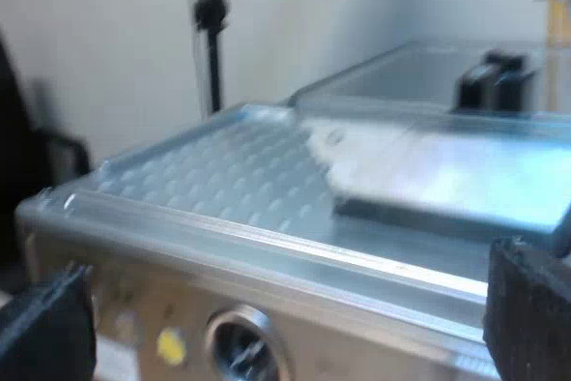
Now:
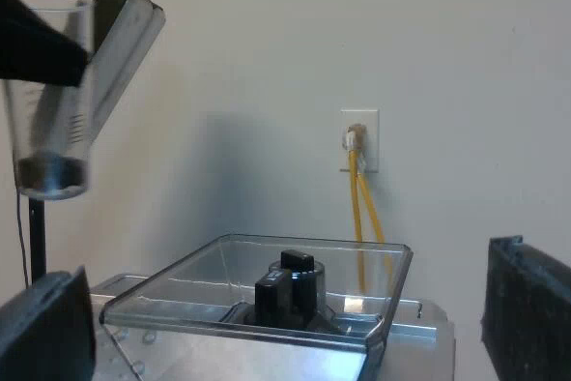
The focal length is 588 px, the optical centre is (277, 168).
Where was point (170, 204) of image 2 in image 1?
[340, 40]
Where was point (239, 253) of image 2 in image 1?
[431, 57]
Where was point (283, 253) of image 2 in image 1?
[489, 49]
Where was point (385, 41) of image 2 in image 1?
out of view
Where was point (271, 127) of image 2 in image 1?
out of view
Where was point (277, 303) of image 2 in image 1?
[484, 96]
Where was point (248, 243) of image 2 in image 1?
[443, 45]
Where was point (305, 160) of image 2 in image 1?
out of view
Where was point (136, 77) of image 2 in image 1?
out of view
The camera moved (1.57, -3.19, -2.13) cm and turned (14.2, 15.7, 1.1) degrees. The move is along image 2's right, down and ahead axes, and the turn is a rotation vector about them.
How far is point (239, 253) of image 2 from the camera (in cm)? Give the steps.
In image 1: (431, 57)
Lens distortion: small
Without the rotation = (431, 57) rotated by (-14.2, -15.7, -1.1) degrees = (264, 205)
Disparity in y = 205 - 253 = -48 px
Pixels from centre = 205 - 168 = 37 px
Depth = (focal length * move down - pixels from centre * move ahead) / disparity = (588 * (-3.19) - 37 * (-2.13)) / (-48) = (-1875.72 - (-78.81)) / (-48) = -1796.91 / (-48) = 37.4 cm
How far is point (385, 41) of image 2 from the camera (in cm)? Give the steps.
In image 1: out of view, so can't triangulate
Depth ≈ 116.4 cm
